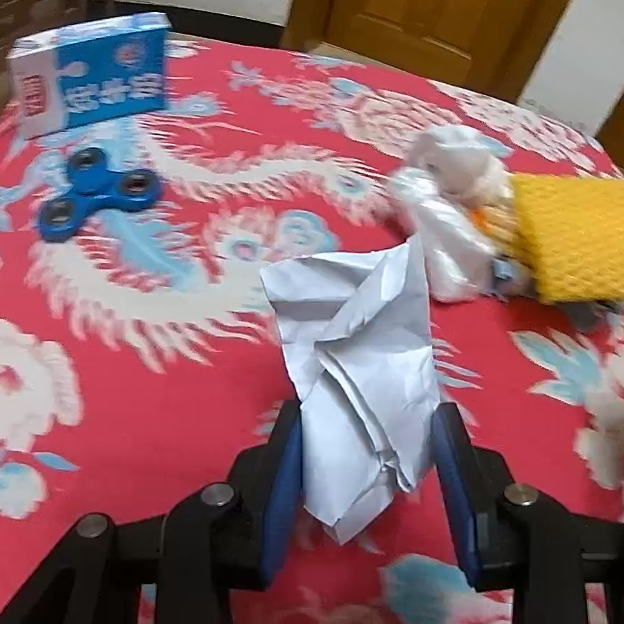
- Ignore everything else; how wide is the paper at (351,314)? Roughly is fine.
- 0.04 m, roughly.
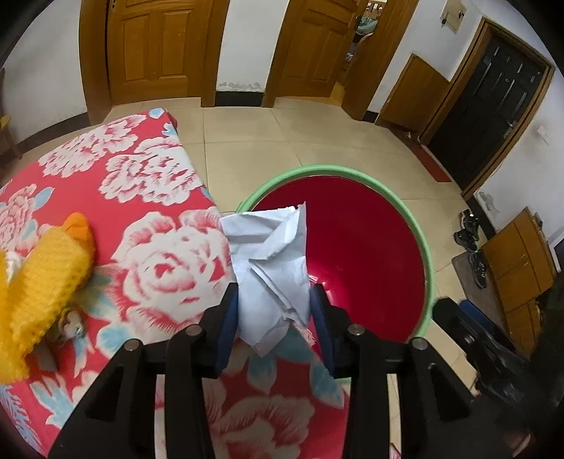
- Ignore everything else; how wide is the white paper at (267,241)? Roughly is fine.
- 0.04 m, roughly.
